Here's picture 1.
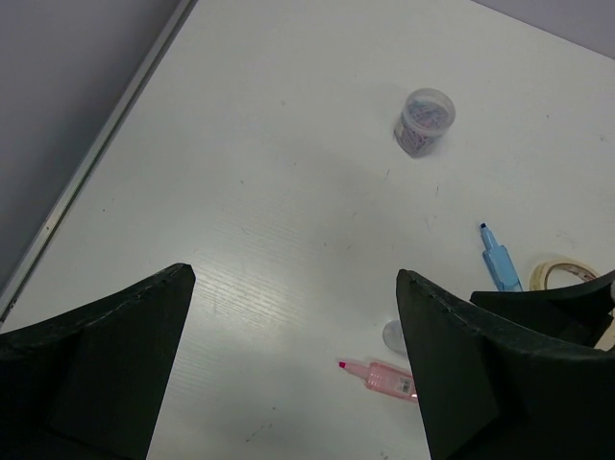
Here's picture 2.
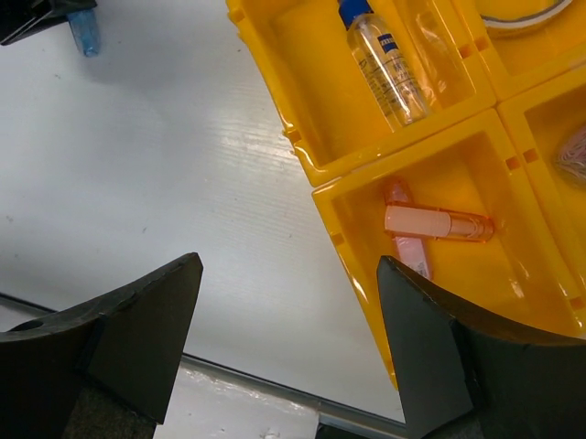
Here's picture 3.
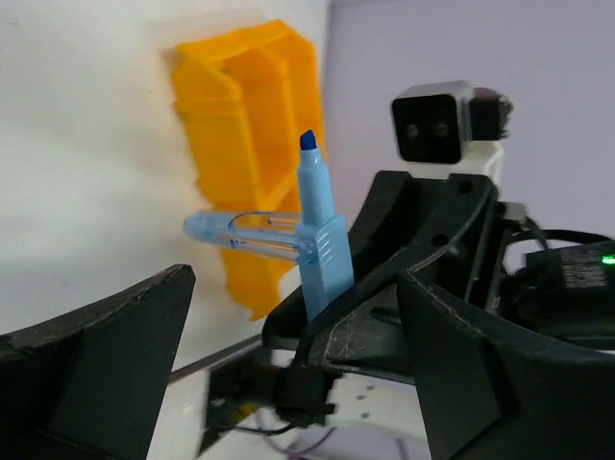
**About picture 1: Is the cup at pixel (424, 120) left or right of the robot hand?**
right

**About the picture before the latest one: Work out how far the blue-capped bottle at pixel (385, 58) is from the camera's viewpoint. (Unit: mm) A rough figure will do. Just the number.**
256

